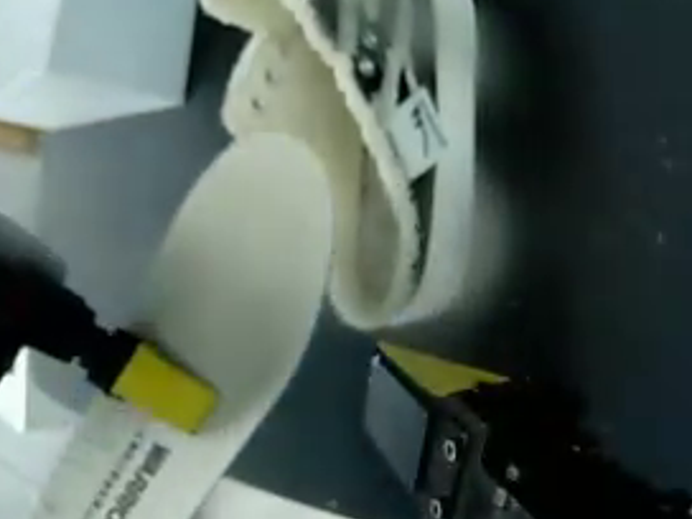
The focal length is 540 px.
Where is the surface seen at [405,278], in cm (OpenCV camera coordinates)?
(2.9, 1.0, 26.3)

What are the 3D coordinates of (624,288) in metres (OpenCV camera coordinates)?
(0.137, 0.019, 0.237)

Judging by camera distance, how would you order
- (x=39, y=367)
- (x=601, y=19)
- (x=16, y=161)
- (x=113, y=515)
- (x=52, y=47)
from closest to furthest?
(x=113, y=515)
(x=601, y=19)
(x=52, y=47)
(x=39, y=367)
(x=16, y=161)

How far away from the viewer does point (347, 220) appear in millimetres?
298

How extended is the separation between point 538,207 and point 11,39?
2.245 ft

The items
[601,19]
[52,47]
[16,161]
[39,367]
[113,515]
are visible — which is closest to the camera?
[113,515]

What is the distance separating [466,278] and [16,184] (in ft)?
5.032

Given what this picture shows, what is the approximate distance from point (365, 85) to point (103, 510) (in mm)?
218

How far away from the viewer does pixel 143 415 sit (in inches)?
8.47

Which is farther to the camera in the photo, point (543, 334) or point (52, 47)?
point (52, 47)

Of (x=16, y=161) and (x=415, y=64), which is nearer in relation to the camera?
(x=415, y=64)

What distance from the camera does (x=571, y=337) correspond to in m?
0.253

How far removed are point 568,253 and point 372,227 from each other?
10.9cm

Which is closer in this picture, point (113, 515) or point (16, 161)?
point (113, 515)

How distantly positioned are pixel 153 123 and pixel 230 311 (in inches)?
13.94

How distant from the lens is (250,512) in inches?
55.65

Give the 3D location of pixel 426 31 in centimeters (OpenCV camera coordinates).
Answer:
(4.8, -11.6, 26.9)

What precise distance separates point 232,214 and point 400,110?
93mm

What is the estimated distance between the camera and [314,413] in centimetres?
35.7

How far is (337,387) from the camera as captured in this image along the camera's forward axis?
1.138 ft

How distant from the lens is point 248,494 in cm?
142.2

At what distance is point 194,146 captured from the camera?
0.464m

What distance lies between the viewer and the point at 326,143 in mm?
296
